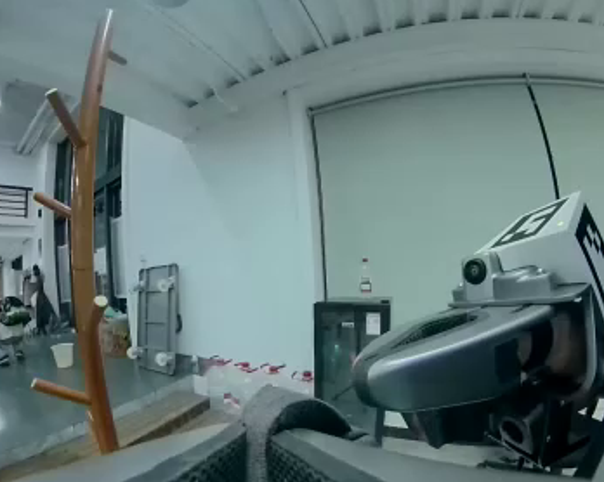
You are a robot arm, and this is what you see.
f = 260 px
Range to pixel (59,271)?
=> 333 cm
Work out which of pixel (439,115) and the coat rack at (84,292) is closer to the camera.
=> the coat rack at (84,292)
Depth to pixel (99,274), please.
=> 304 cm
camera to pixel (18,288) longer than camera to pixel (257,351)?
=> yes
